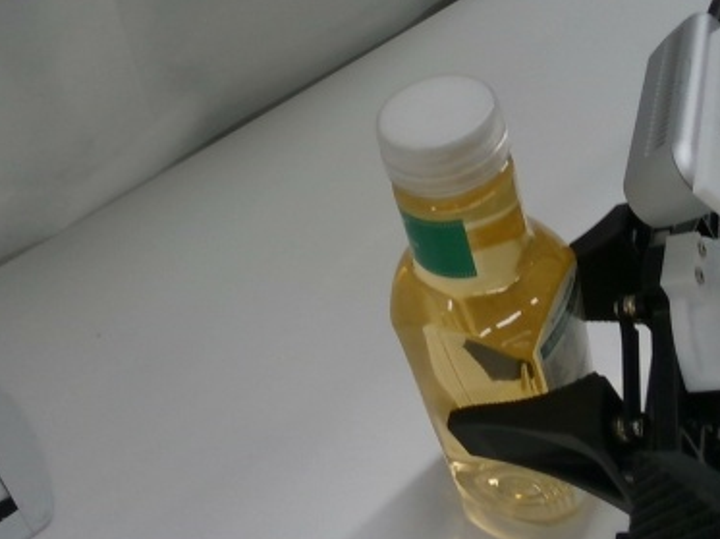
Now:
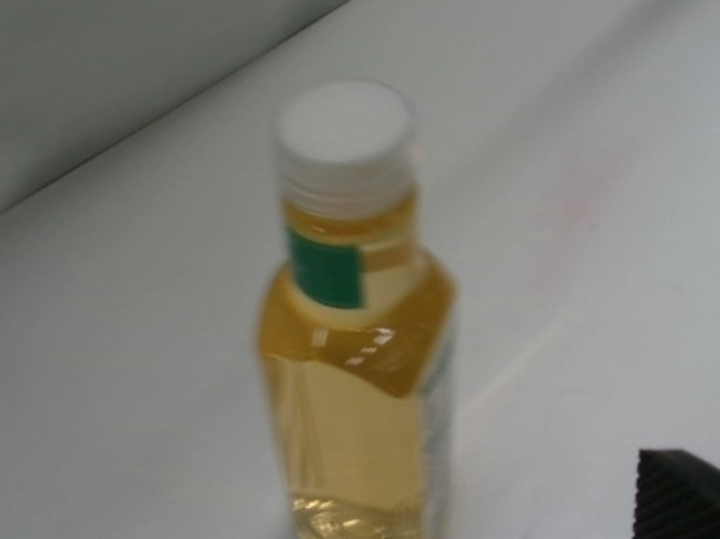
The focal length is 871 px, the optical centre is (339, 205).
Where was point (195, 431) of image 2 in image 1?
[349, 381]
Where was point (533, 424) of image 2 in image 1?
hidden
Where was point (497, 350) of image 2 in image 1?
hidden
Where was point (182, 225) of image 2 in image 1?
[337, 189]
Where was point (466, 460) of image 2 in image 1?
hidden
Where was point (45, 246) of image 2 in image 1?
[213, 199]
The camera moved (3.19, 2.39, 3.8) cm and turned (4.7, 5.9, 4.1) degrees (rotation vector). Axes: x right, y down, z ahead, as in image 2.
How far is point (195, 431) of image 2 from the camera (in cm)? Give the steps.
Match in image 1: (349, 381)
Lens distortion: small
Without the rotation = (349, 381) rotated by (-4.7, -5.9, -4.1) degrees = (274, 460)
Disparity in x = 274 - 195 = 79 px
Pixels from centre = 274 - 339 = -65 px
Depth = (focal length * move right - pixels from centre * move ahead) / disparity = (871 * 3.19 - (-65) * 3.8) / 79 = (2778.49 - (-247)) / 79 = 3025.49 / 79 = 38.3 cm
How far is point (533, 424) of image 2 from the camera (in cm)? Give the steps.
Match in image 1: hidden, so can't triangulate
Estimated depth ≈ 37.0 cm
